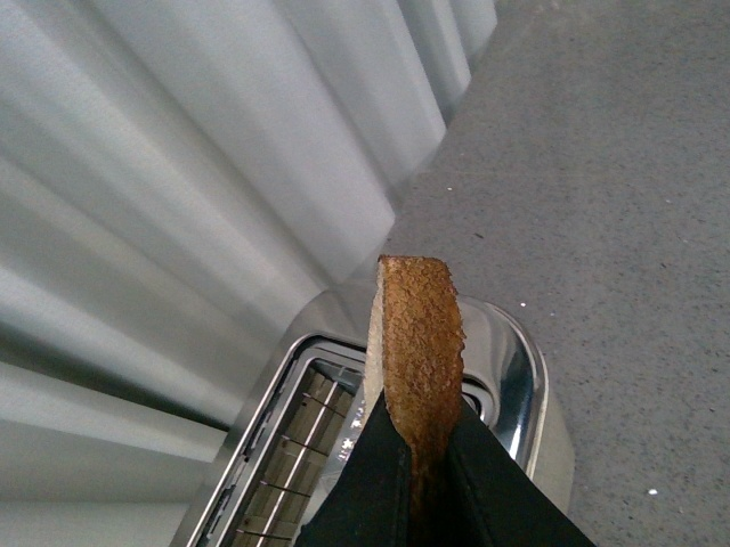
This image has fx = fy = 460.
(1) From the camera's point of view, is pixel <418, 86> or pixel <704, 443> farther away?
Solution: pixel <418, 86>
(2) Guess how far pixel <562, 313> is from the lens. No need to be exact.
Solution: 39 cm
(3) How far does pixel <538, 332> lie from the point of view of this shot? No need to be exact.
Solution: 39 cm
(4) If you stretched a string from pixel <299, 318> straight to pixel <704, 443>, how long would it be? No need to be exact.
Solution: 28 cm
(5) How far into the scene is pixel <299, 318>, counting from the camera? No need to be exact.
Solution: 27 cm
